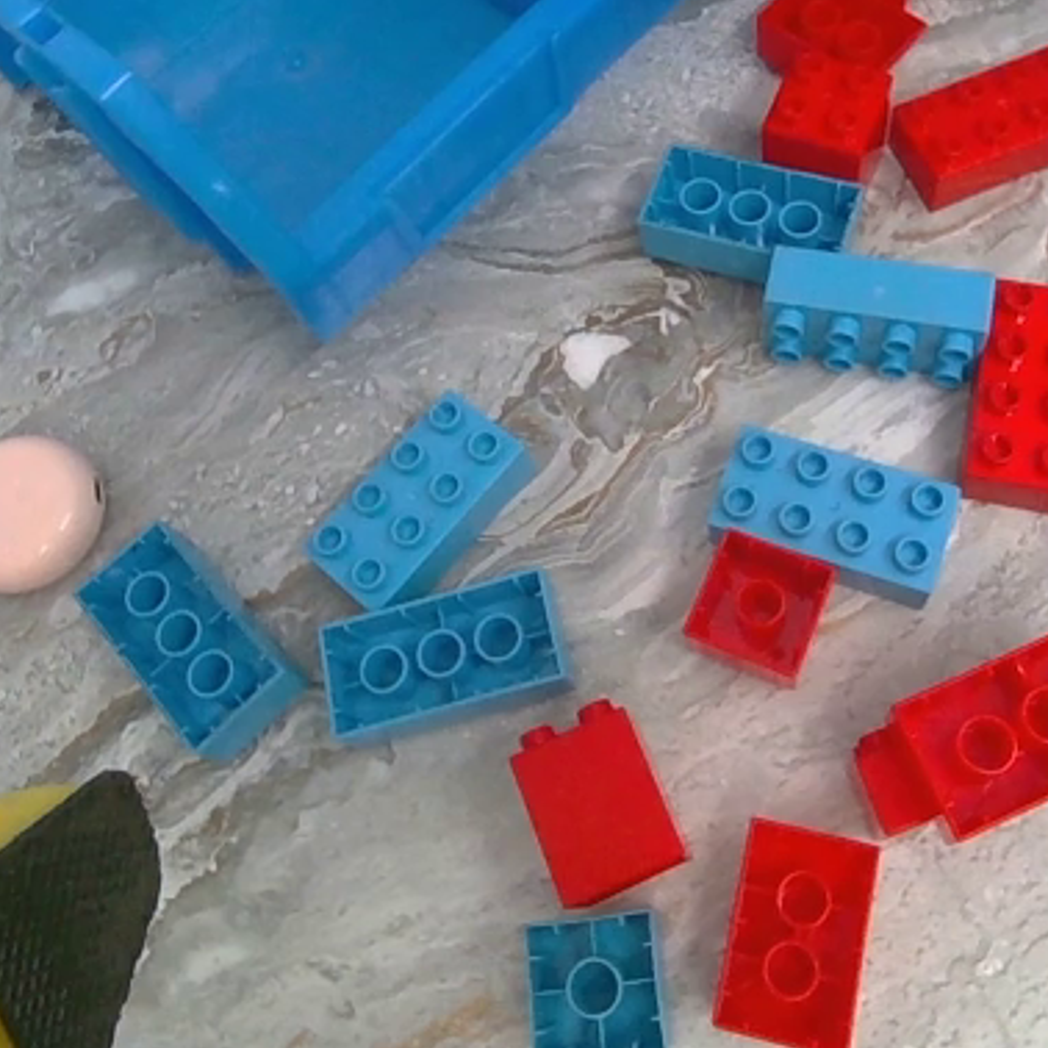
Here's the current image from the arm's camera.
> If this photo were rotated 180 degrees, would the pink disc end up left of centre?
no
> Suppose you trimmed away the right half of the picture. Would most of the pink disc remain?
yes
